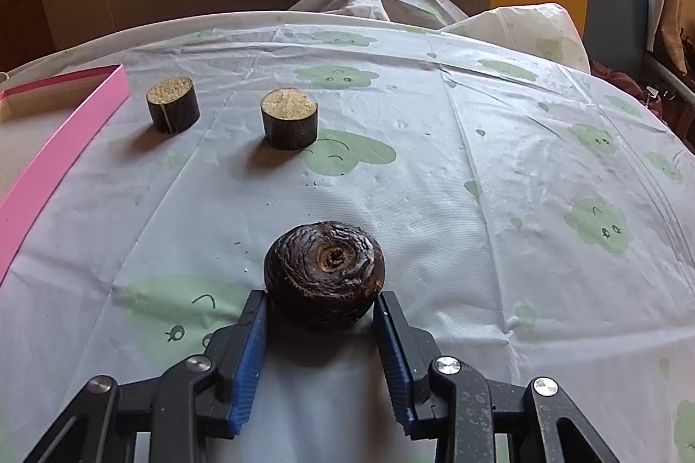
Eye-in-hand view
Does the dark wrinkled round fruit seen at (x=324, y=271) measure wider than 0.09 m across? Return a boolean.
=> False
